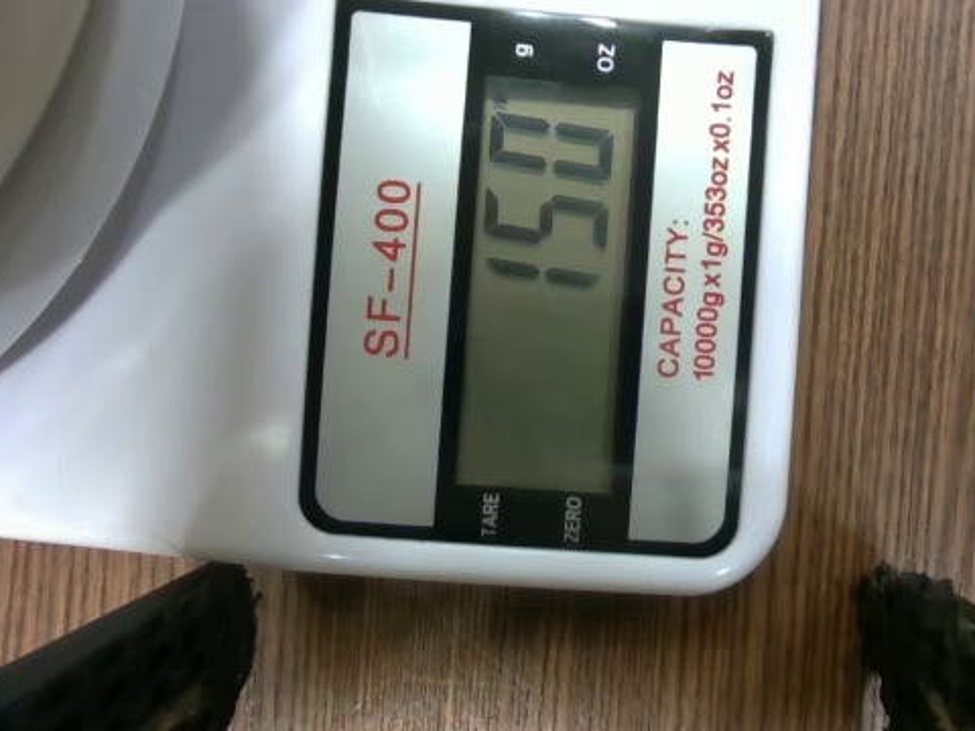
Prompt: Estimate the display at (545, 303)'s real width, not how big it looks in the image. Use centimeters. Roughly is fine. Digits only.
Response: 2

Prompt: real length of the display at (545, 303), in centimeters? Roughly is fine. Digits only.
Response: 5

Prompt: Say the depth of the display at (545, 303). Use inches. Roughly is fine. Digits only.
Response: 3

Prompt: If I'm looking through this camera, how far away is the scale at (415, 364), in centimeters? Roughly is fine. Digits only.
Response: 8

